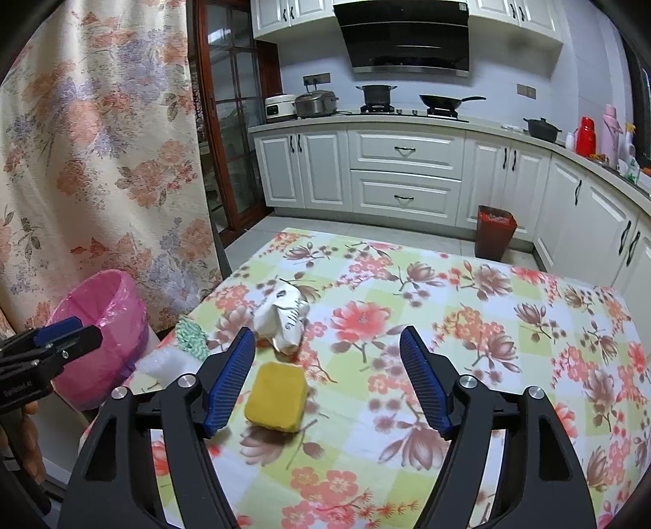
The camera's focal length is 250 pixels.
Checking: how far is the yellow sponge @ x=277, y=397 from my camera right now?
1. 0.21 m 2. 0.55 m 3. 0.13 m 4. 0.34 m
1
What's the z-distance of the red bin @ x=494, y=232 from the camera?
1. 0.84 m 2. 0.59 m 3. 1.70 m 4. 1.19 m
4
Say which is more distant from the camera: the surface at x=536, y=254 or the surface at x=330, y=84.
1. the surface at x=536, y=254 2. the surface at x=330, y=84
2
